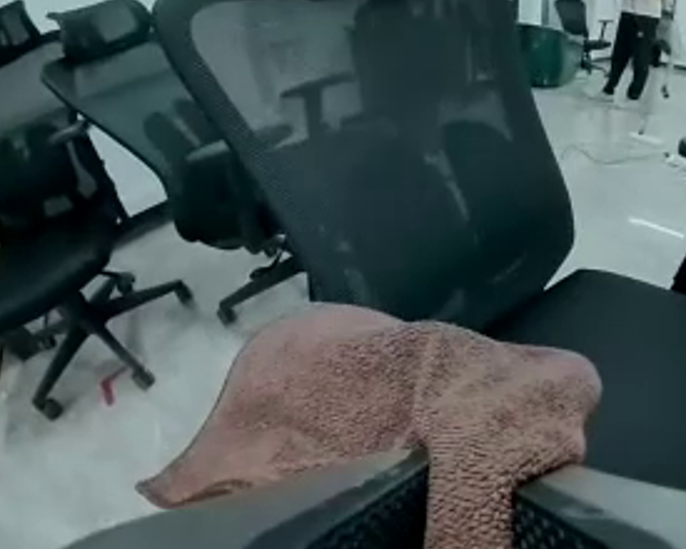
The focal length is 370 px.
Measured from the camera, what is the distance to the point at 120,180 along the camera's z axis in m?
1.952

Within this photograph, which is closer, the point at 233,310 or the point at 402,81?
the point at 402,81

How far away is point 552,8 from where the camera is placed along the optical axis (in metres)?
3.565

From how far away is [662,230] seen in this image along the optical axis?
1246 mm

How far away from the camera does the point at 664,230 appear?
1241 mm

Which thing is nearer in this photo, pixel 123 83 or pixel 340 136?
pixel 340 136

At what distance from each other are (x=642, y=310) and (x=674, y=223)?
1.365m

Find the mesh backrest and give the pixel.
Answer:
(372, 128)

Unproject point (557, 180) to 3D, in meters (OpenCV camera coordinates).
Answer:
(0.337, -0.153, 0.525)

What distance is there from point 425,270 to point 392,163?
138 mm

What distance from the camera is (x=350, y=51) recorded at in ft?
1.390

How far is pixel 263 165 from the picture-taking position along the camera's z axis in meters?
0.398

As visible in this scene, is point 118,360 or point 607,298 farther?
point 118,360

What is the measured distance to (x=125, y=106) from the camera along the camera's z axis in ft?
3.160

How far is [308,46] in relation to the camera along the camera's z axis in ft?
1.340

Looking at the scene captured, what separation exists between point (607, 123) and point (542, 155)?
266.2cm

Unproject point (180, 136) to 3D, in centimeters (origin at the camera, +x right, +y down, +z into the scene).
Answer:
(-46.7, -38.1, 103.9)

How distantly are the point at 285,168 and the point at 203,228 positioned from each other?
68.4 centimetres
